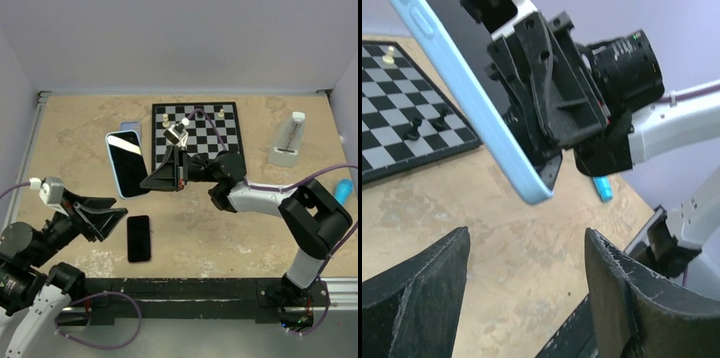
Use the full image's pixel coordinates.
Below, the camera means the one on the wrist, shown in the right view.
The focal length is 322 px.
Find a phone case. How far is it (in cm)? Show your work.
Pixel: (468, 90)
Edge pixels: (459, 105), (483, 90)
Size in the image = √((483 - 459)² + (105 - 90)²) = 28 px
Physical size ≈ 1.1 cm
Distance from the camera = focal length × physical size / size in the image = 322 × 1.1 / 28 = 12.7 cm
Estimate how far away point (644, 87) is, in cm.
31.4
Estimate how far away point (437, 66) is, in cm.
12.2
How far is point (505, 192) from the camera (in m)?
0.600
